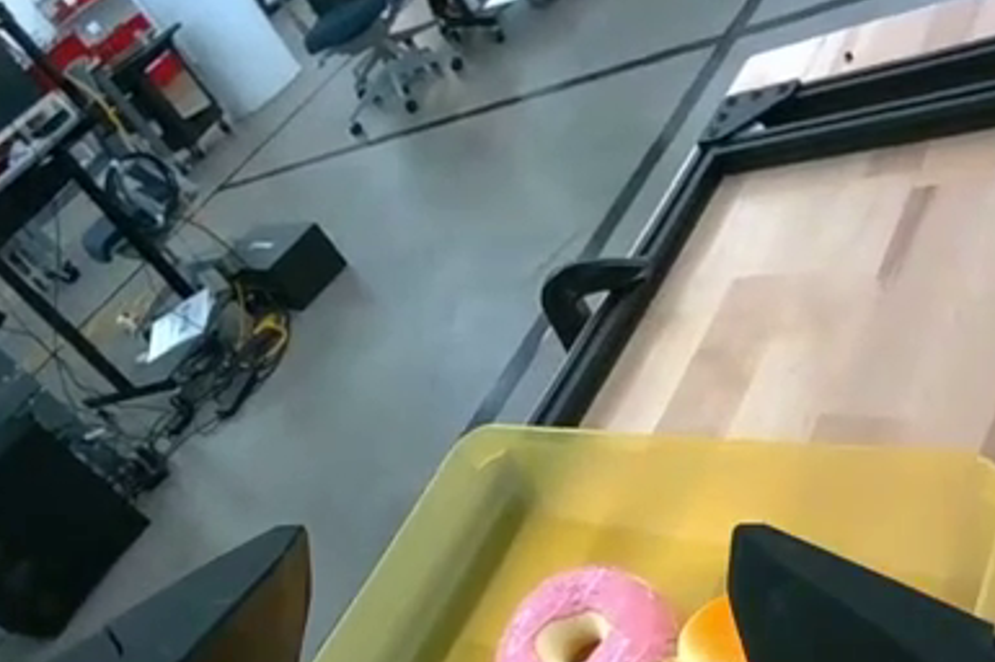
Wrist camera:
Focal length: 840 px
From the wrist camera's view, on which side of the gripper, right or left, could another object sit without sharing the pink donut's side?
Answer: left
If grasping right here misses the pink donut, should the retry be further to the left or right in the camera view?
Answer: right
